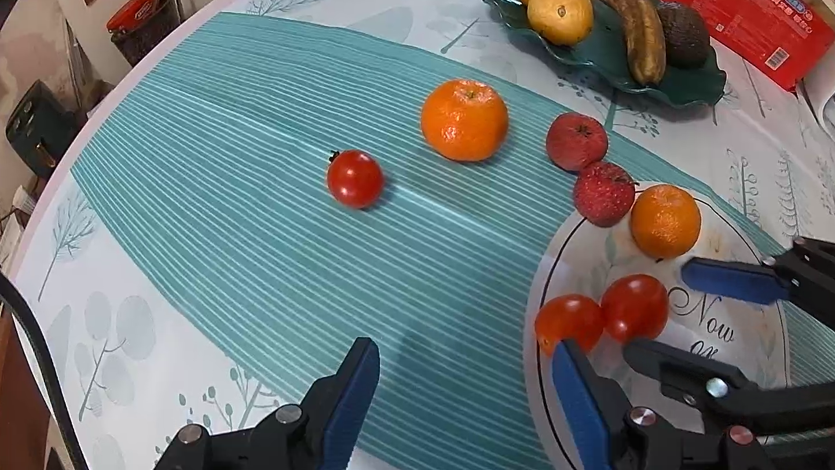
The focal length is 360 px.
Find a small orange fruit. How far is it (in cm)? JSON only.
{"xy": [464, 117], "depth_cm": 16.1}
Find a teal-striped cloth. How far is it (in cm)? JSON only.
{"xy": [204, 172], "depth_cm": 17.3}
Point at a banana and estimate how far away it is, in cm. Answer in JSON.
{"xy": [644, 39], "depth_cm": 21.1}
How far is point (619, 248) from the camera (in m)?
0.18
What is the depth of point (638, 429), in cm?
6.8
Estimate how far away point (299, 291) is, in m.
0.15
